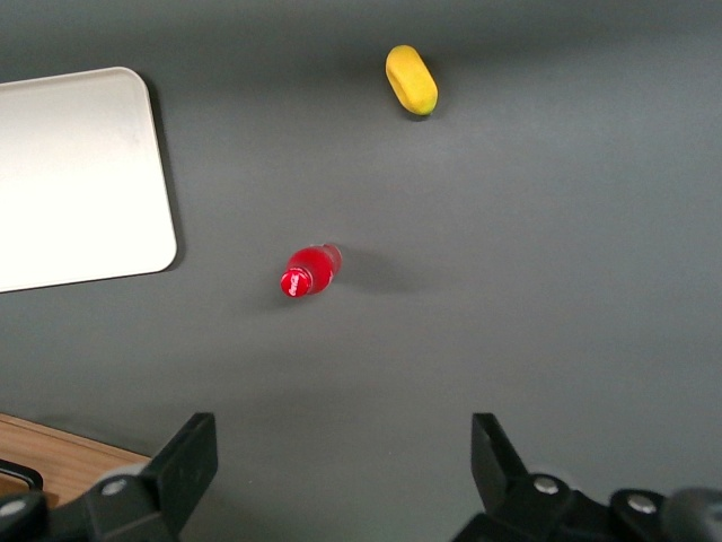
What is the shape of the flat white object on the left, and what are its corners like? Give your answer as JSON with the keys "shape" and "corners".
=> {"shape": "rectangular", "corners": "rounded"}
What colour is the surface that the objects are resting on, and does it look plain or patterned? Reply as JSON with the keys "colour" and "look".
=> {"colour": "grey", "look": "plain"}
depth of the surface at (350, 61)
(Unit: inches)
=> 22.0
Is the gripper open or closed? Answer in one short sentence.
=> The gripper is open, with its two jaws wide apart.
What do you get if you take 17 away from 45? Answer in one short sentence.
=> Taking 17 away from 45 leaves 28.
What is the distance between the surface at (211, 262) and the red bottle at (307, 272), measured point to point, in inches?
=> 8.7
Could you estimate how much farther the surface at (612, 348) is from the camera than the red bottle at (307, 272), in inches?
=> 6.2
